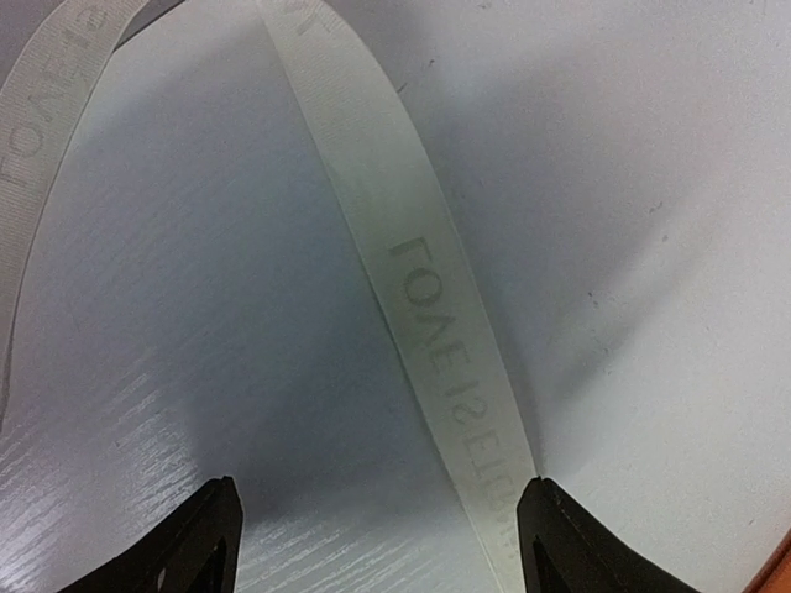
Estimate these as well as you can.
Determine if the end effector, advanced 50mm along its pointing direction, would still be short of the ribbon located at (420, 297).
No
